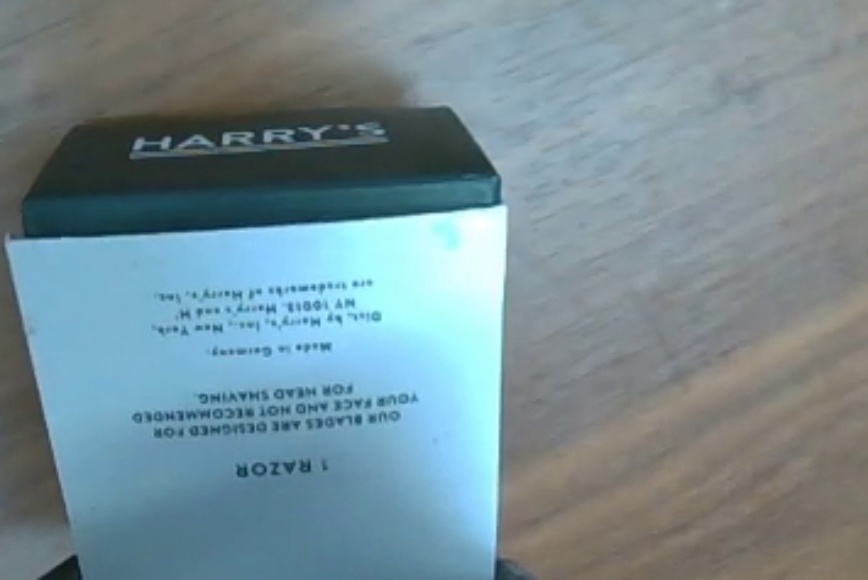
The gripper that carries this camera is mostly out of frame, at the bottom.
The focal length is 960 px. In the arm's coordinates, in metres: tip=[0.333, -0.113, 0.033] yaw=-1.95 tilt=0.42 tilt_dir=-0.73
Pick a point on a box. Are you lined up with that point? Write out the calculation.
Box: at (262, 297)
Spot straight below the gripper: (298, 574)
Offset right in the image ≈ -0.006 m
Offset up in the image ≈ 0.052 m
Image right, in the arm's axes = (cos(yaw), sin(yaw)) = (cos(-1.95), sin(-1.95)) = (-0.370, -0.929)
Image up, in the arm's axes = (-sin(yaw), cos(yaw)) = (0.929, -0.370)
Move = offset right · image right + offset up · image up = -0.006 · (-0.370, -0.929) + 0.052 · (0.929, -0.370) = (0.051, -0.014) m
Target = tip + move = (0.333, -0.113) + (0.051, -0.014) = (0.384, -0.127) m
Distance to move = √(0.051² + (-0.014)²) = 0.053 m
Lined up (within 0.02 m)? 0.053 ≥ 0.02, so no
